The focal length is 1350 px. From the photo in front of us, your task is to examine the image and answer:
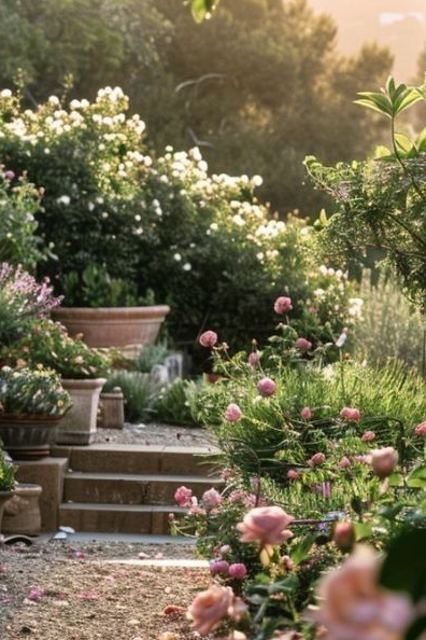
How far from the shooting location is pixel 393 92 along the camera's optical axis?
7.12 m

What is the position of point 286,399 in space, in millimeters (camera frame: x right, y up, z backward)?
(347, -374, -6378)

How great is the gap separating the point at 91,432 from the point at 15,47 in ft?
50.3

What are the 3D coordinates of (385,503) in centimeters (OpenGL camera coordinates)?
(51, -54, -396)

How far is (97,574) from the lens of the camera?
688 cm

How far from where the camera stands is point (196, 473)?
29.4 ft

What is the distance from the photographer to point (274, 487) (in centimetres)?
577

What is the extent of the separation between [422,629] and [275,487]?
4.68 m

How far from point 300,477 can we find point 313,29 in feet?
74.3

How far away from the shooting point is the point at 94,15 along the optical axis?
951 inches

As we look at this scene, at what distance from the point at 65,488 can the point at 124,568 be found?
173 centimetres

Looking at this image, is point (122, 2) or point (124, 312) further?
point (122, 2)

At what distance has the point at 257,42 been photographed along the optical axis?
84.8 ft

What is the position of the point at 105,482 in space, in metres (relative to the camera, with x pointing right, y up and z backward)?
(-0.69, -1.05, -8.71)

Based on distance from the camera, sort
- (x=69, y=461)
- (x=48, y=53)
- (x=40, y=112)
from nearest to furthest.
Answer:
(x=69, y=461) → (x=40, y=112) → (x=48, y=53)

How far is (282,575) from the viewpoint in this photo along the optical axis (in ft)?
14.1

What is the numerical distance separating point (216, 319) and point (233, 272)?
19.5 inches

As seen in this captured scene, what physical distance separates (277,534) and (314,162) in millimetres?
5158

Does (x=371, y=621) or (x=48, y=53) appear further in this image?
(x=48, y=53)

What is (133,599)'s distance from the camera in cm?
628

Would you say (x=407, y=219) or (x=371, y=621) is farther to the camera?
(x=407, y=219)

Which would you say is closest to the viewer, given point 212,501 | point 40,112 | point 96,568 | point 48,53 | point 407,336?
point 212,501

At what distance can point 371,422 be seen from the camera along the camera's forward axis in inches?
248
